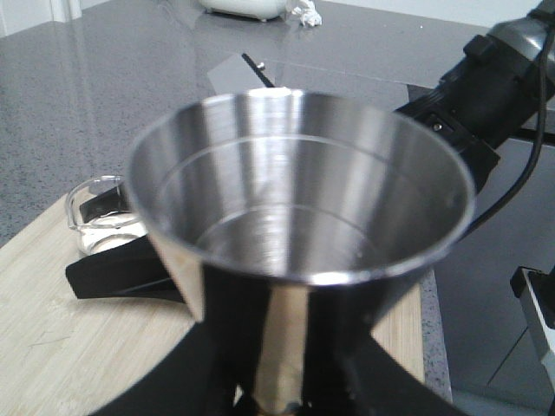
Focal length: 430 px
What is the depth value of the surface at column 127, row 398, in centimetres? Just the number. 6.0
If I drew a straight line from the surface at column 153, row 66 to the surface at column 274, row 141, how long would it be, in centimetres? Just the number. 60.3
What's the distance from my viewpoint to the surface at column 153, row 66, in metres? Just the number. 0.655
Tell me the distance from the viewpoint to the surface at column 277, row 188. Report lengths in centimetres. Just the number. 11.7
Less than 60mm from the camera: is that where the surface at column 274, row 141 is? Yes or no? no
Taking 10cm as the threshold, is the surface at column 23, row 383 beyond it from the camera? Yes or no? yes
